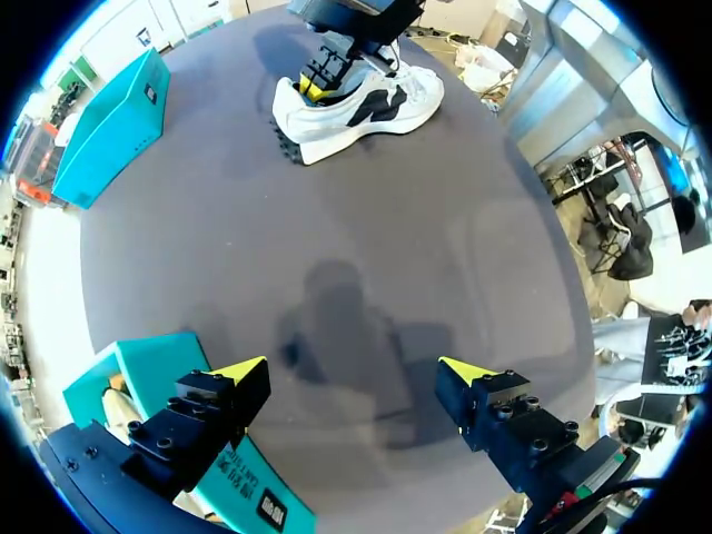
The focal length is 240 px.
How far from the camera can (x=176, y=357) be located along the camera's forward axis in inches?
7.85

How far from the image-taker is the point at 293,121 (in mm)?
228

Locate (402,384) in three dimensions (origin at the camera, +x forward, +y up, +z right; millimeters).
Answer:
(268, -141, 60)

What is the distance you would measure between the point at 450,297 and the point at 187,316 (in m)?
0.356

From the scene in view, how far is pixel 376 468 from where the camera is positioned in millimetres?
247

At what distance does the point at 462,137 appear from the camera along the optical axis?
327 mm

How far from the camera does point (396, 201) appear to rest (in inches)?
11.81

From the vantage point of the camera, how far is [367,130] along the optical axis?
0.981 ft

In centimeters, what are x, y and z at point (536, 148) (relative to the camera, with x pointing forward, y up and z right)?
(51.3, 40.1, 59.2)

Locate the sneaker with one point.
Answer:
(362, 106)

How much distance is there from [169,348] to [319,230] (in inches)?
9.27

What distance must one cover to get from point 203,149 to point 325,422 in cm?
45.7

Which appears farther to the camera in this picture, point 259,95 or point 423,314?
point 259,95

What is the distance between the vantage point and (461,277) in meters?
0.291

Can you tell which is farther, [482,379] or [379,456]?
[379,456]

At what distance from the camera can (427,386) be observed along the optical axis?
0.269 meters

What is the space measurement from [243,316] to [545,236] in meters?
0.494

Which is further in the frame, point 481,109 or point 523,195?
point 481,109
